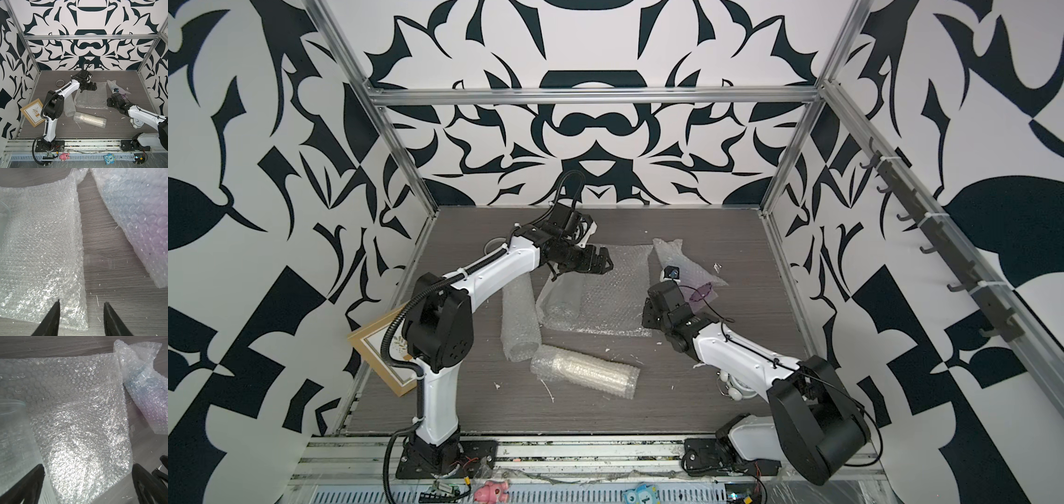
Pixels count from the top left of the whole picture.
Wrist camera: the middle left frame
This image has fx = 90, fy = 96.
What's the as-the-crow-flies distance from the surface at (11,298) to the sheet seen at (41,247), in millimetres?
Roughly 113 millimetres in a straight line.
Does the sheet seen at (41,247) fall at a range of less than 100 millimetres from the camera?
nope
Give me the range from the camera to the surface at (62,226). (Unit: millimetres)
Roughly 208 millimetres from the viewpoint.
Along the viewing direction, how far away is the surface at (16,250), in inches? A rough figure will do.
That's 9 inches.
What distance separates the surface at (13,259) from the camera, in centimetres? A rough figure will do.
Estimated at 21 centimetres.
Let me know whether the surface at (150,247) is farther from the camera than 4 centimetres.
yep
